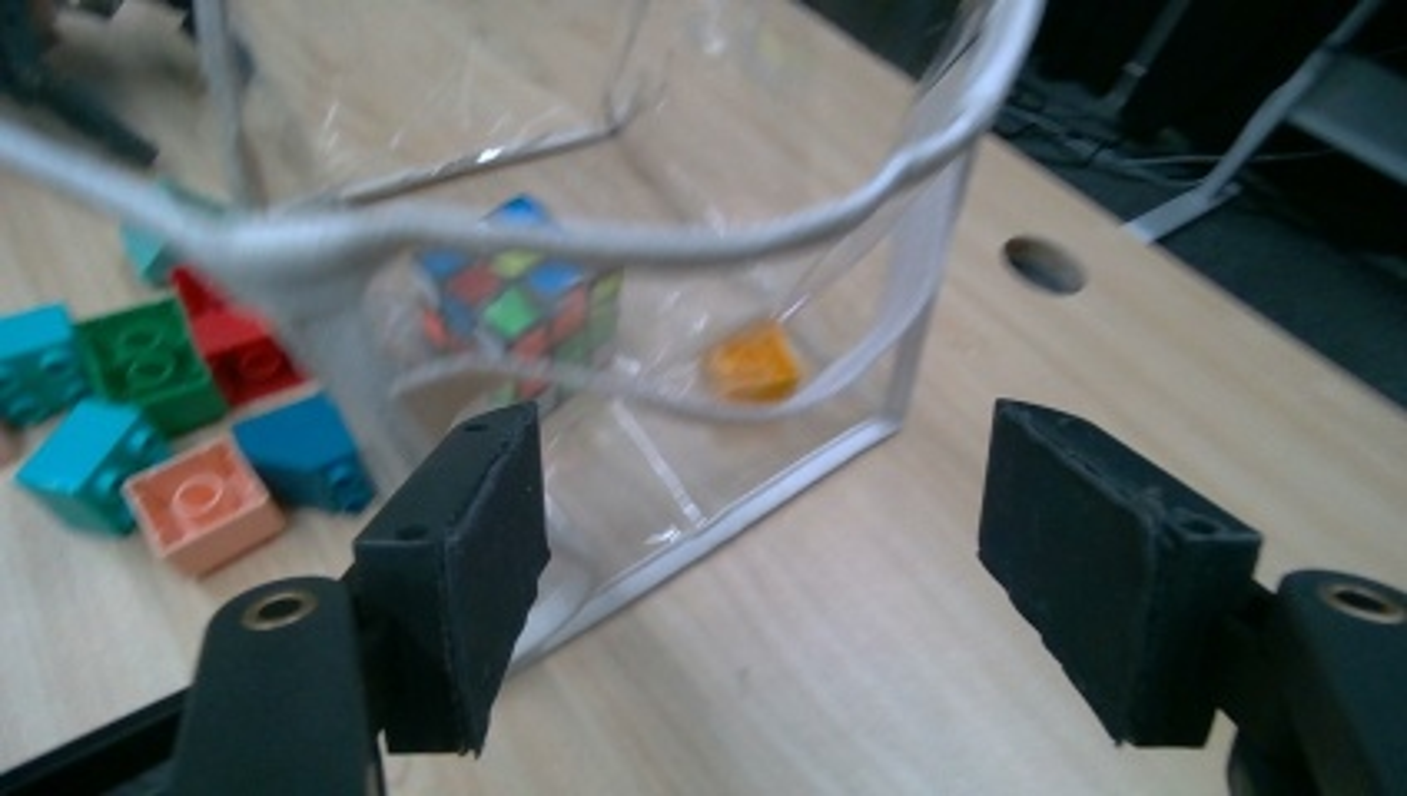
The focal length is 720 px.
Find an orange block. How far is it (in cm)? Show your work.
Location: (207, 515)
Endpoints: (179, 458), (230, 559)
Apparent span = √((230 - 179)² + (559 - 458)²) = 113 px
Physical span ≈ 3.7 cm
Depth = focal length × physical span / apparent span = 720 × 3.7 / 113 = 23.6 cm
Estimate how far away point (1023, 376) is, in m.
0.358
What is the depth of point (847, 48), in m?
0.542
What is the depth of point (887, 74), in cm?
52.5
